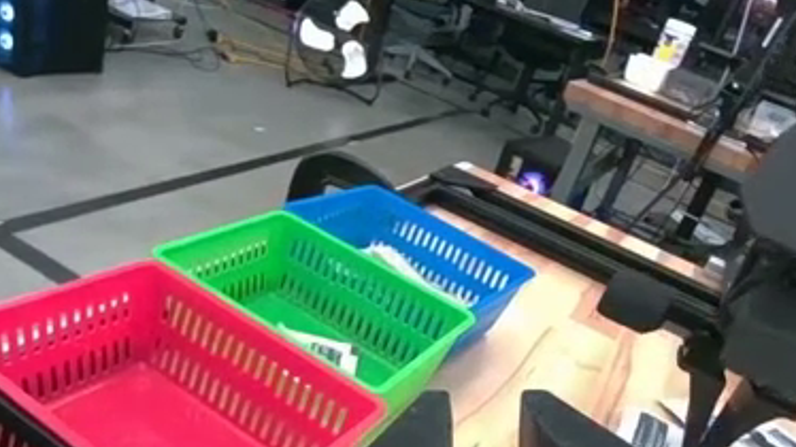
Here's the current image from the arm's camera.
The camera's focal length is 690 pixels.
Among the green bin near <309, 286> and the blue bin near <367, 216>, the end effector's fingertips are closer to the green bin.
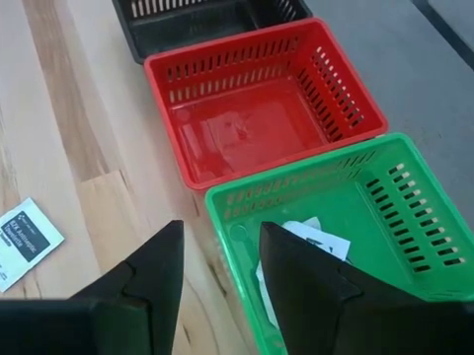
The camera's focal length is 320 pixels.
Among the white printed packet near <17, 241> and the black bin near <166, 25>, the end effector's fingertips are closer to the white printed packet.
